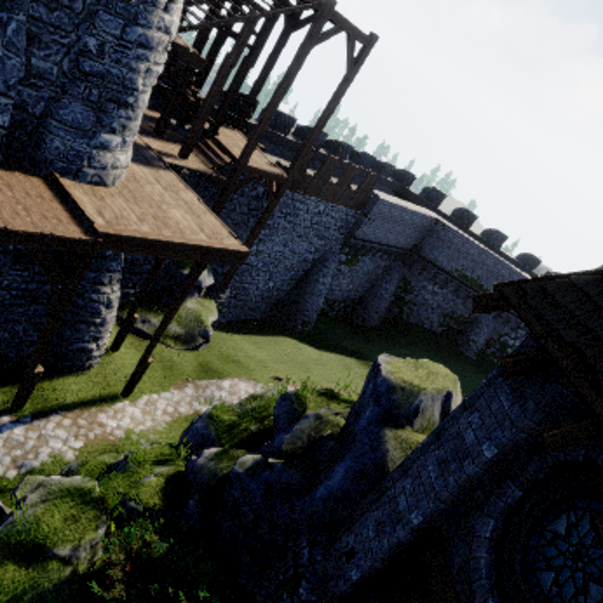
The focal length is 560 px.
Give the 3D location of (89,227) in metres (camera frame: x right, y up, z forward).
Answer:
(-4.76, 1.60, 12.54)

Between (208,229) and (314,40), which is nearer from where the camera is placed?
(208,229)

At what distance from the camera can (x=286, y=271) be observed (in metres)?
31.4

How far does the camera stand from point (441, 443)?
322 inches

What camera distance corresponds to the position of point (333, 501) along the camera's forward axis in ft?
33.0

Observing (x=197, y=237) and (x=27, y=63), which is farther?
(x=197, y=237)

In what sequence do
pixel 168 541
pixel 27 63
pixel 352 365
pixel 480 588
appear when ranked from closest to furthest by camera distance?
pixel 480 588
pixel 168 541
pixel 27 63
pixel 352 365

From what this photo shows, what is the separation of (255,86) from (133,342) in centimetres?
1237

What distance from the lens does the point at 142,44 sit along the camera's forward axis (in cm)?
1328

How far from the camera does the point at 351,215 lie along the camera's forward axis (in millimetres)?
31920

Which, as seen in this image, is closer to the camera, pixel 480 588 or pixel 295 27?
pixel 480 588

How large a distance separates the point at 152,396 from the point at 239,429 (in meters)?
6.17

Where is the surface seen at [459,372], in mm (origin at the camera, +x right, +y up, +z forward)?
(10675, -4998, 38286)

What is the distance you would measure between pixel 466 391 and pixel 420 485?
2906cm

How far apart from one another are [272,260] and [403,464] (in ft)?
70.4

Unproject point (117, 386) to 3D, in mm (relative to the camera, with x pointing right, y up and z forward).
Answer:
(-6002, -2806, 17659)

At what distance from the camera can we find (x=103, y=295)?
52.6ft

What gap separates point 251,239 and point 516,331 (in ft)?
85.6

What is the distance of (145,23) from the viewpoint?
13.1m

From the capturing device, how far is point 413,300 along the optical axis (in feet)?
136

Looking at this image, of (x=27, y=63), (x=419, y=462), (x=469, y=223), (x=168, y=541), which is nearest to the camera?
(x=419, y=462)

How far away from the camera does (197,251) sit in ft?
48.9

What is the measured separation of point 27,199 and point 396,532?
9997mm
